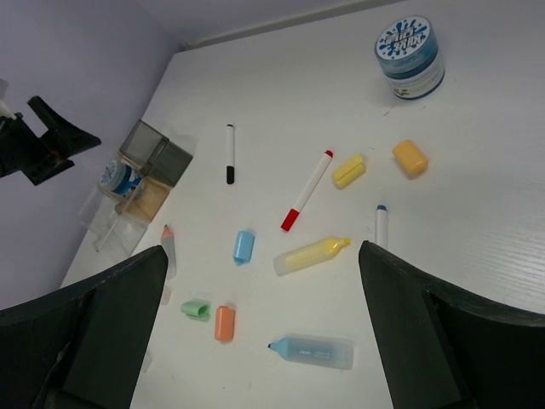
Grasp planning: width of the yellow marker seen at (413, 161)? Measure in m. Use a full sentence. To grasp the yellow marker seen at (413, 161), the gripper must open about 0.025 m.
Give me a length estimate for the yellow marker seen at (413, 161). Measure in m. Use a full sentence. The longest side of the yellow marker seen at (413, 161) is approximately 0.041 m.
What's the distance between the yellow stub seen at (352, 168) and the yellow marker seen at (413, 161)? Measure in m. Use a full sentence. The segment joining the yellow stub seen at (352, 168) and the yellow marker seen at (413, 161) has a length of 0.071 m.
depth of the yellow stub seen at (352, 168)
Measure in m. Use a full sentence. The camera is separated from the yellow stub seen at (352, 168) by 0.409 m.
